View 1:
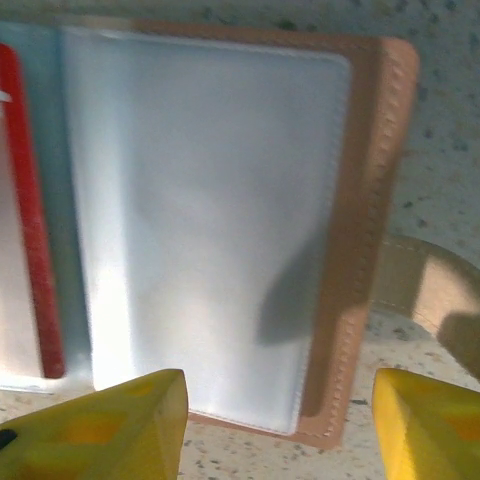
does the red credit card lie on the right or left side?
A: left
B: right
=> A
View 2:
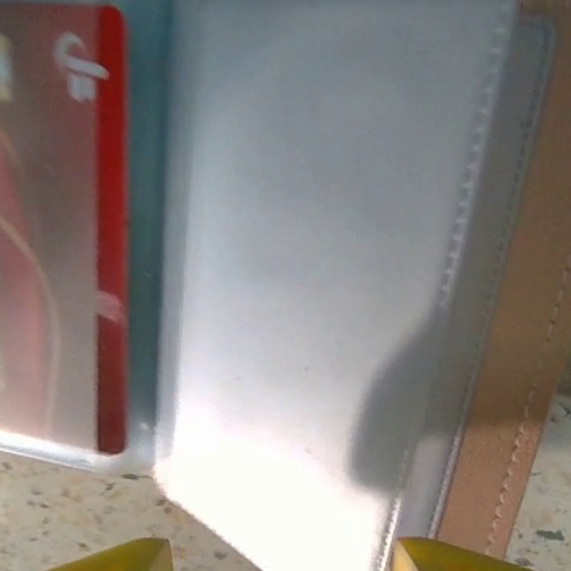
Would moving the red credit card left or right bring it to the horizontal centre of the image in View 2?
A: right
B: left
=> A
